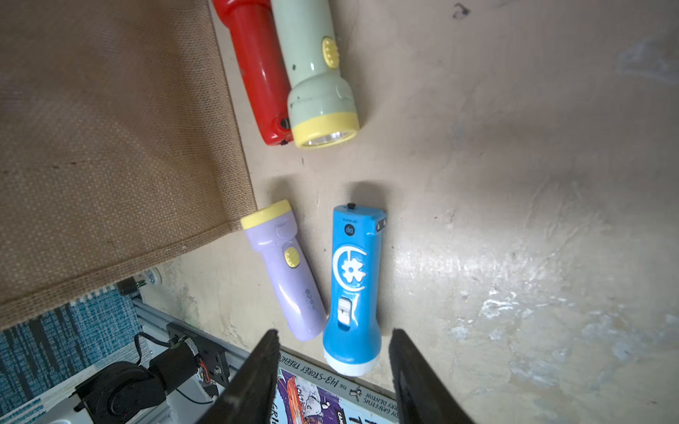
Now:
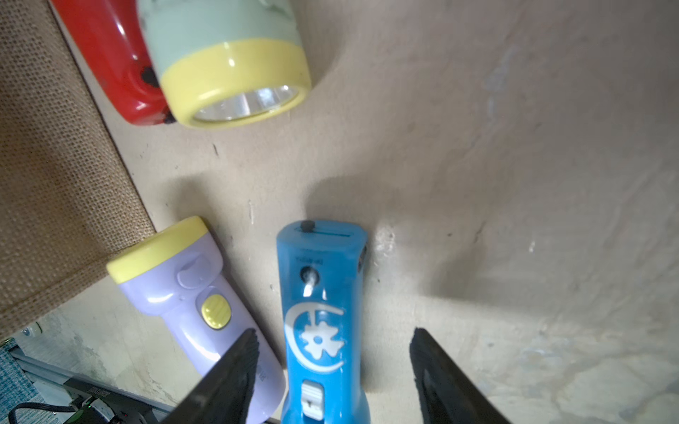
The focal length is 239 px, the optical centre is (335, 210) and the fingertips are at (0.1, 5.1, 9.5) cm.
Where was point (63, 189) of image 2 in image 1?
[215, 178]
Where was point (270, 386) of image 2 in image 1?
[317, 315]
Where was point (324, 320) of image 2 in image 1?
[355, 257]
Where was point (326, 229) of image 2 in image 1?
[362, 209]
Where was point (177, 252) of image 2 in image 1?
[277, 216]
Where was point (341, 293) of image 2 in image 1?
[366, 241]
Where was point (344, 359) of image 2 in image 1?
[365, 285]
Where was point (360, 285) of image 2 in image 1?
[380, 245]
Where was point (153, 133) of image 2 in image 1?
[268, 150]
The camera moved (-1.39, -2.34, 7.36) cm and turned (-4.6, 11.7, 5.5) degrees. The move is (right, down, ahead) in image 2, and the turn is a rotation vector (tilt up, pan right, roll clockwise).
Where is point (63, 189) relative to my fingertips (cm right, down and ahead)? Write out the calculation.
Same point in image 1: (215, 178)
Lens distortion: small
With the camera's turn undone = (215, 178) rotated by (4.6, -11.7, -5.5) degrees = (140, 168)
Disparity in x = 140 - 63 = 77 px
Pixels from centre = 140 - 335 = -195 px
Depth = (focal length * move right - pixels from centre * move ahead) / disparity = (239 * (-1.39) - (-195) * 7.36) / 77 = (-332.21 - (-1435.2)) / 77 = 1102.99 / 77 = 14.3 cm
Right of the camera = (x - centre x) * depth / focal length = (63 - 335) * 14.3 / 239 = -16.3 cm
Down from the camera = (y - centre y) * depth / focal length = (189 - 210) * 14.3 / 239 = -1.3 cm
Offset = (right, down, depth) - fingertips = (-16.3, -1.3, 14.3) - (0.1, 5.1, 9.5) = (-16.4, -6.4, 4.8) cm
Between the fingers? no
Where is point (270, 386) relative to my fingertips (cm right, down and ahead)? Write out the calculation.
Same point in image 1: (317, 315)
Lens distortion: small
With the camera's turn undone = (317, 315) rotated by (4.6, -11.7, -5.5) degrees = (277, 299)
Disparity in y = 299 - 386 = -87 px
Pixels from centre = 299 - 210 = 89 px
Depth = (focal length * move down - pixels from centre * move ahead) / disparity = (239 * (-2.34) - 89 * 7.36) / (-87) = (-559.26 - 655.04) / (-87) = -1214.3 / (-87) = 14.0 cm
Right of the camera: about -3.8 cm
Down from the camera: about 9.7 cm
Offset = (right, down, depth) - fingertips = (-3.8, 9.7, 14.0) - (0.1, 5.1, 9.5) = (-3.9, 4.6, 4.5) cm
Between the fingers? no
